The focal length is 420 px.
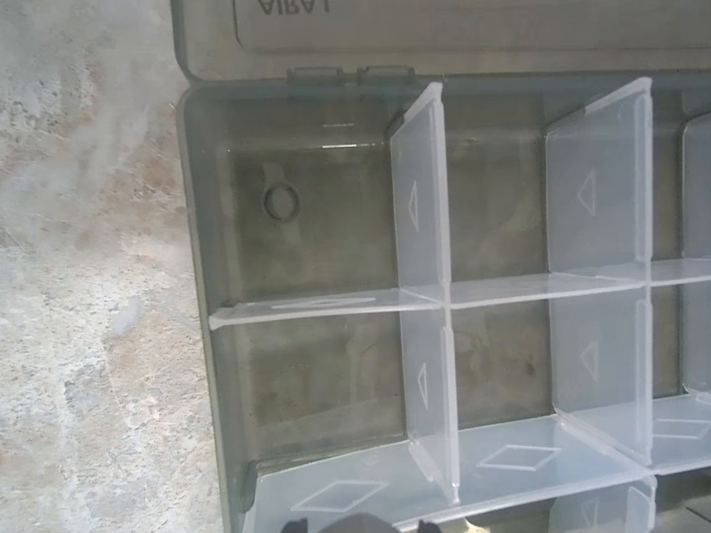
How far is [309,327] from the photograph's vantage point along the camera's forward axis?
0.588ft

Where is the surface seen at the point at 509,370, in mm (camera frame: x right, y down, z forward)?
(73, 47, 195)

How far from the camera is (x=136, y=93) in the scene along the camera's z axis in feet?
0.559

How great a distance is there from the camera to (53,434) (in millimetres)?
167

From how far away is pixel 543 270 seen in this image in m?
0.196

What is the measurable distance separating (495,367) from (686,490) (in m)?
0.130

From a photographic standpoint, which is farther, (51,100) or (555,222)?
(555,222)

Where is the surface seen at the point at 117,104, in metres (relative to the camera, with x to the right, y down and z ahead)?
(-0.093, -0.058, 0.170)

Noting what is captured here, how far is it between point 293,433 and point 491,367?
0.309 ft

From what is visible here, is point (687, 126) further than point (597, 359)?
Yes

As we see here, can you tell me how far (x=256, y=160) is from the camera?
176 mm

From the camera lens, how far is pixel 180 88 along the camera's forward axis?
173 millimetres

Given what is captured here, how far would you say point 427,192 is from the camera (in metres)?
0.141

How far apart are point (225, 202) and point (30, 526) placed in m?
0.147

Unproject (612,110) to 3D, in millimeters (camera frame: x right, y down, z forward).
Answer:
(94, -53, 158)

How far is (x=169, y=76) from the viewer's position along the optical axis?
172 millimetres

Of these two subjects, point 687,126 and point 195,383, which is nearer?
point 195,383

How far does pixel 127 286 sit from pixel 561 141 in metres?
0.191

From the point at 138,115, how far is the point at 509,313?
0.575 ft

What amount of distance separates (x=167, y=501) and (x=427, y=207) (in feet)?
0.511

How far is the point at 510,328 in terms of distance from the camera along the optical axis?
0.194 meters
